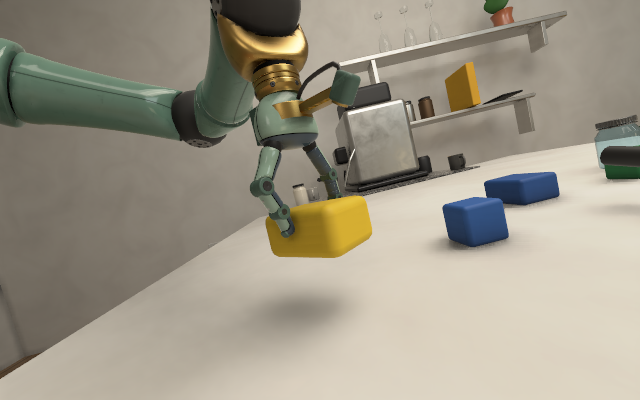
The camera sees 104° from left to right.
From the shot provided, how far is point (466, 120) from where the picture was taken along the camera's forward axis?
224.4cm

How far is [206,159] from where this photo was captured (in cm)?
215.3

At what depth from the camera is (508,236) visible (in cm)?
26.3

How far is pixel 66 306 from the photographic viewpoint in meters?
2.161

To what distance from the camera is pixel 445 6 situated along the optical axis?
7.162 ft

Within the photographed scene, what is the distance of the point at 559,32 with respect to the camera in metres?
2.243

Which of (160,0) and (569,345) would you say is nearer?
(569,345)

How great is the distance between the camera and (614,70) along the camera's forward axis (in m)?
2.285

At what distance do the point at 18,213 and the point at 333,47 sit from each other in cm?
300.4

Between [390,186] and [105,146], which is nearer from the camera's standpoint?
[390,186]

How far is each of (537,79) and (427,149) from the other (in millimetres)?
1180

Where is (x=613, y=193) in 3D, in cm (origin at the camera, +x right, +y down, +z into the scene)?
(38.6, -0.9, 33.0)

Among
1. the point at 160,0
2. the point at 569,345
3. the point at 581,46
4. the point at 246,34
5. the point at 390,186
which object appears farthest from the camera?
the point at 581,46

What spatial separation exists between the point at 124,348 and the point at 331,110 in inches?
85.62

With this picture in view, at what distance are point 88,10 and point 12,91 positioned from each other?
2.747 metres

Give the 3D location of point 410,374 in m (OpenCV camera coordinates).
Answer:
(0.045, 0.088, 0.126)

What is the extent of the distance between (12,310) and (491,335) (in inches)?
137.33

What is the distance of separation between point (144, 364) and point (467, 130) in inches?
103.53

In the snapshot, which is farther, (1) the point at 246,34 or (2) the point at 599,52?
(2) the point at 599,52

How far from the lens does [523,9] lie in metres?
2.217

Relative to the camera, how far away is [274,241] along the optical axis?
205 mm

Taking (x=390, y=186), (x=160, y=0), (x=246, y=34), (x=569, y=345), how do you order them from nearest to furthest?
(x=569, y=345) < (x=246, y=34) < (x=390, y=186) < (x=160, y=0)

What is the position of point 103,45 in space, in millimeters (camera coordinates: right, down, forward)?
(-1784, -1273, 2066)
